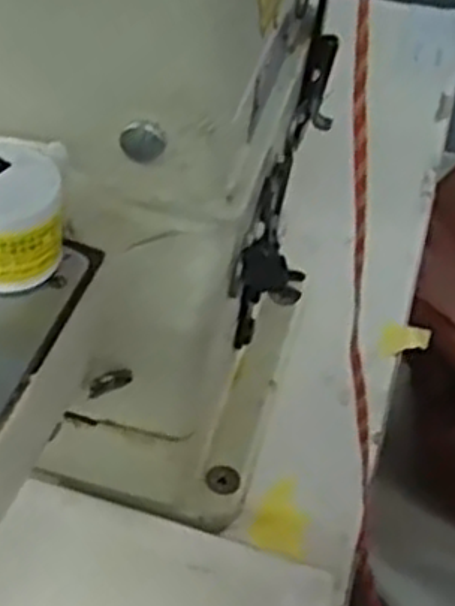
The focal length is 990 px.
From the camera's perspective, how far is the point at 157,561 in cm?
38.1

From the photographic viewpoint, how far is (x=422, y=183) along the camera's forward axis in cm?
61.0

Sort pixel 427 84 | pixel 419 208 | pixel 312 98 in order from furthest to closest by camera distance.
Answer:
1. pixel 427 84
2. pixel 419 208
3. pixel 312 98

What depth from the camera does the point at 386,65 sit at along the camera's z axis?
2.155 ft

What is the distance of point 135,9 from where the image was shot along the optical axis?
292mm

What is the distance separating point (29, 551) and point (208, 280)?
130 mm

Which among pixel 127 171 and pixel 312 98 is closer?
pixel 127 171

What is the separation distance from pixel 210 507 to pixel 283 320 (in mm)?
121

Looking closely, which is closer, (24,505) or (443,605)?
(24,505)

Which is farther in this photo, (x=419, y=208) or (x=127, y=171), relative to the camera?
(x=419, y=208)

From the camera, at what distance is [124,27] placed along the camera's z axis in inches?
11.69

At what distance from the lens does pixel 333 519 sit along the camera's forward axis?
1.431 feet

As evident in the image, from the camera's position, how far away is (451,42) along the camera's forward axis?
694 millimetres

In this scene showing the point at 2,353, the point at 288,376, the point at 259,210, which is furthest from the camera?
the point at 288,376

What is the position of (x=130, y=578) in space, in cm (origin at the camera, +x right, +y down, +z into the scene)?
(-3.7, 10.6, 37.4)

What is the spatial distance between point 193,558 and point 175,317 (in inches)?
4.25

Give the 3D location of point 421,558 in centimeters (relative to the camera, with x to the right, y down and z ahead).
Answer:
(13.0, 17.2, 66.8)

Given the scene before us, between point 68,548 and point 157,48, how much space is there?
0.627ft

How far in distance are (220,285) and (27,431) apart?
0.323 feet

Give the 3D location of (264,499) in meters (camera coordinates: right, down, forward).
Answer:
(0.017, 0.088, 0.444)

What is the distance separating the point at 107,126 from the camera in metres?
0.320

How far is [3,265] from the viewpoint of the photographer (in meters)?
0.291

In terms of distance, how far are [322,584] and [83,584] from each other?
100 millimetres
